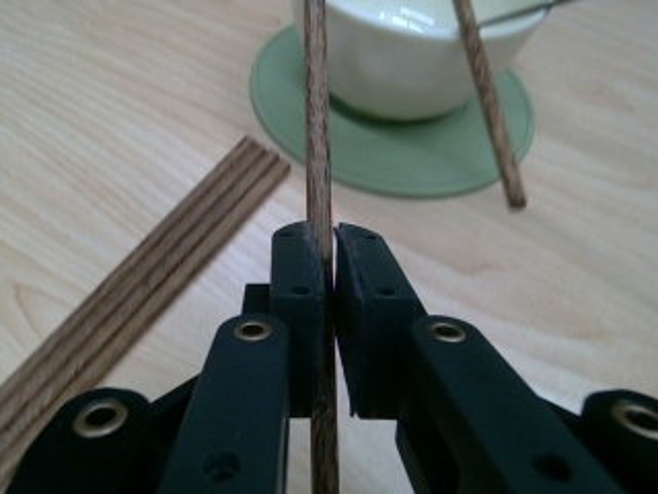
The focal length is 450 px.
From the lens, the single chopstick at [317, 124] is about 12 cm away.
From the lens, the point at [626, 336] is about 19 cm away.
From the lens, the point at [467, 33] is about 17 cm away.
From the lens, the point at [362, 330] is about 8 cm away.
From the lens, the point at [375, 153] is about 23 cm away.
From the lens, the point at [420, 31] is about 17 cm away.
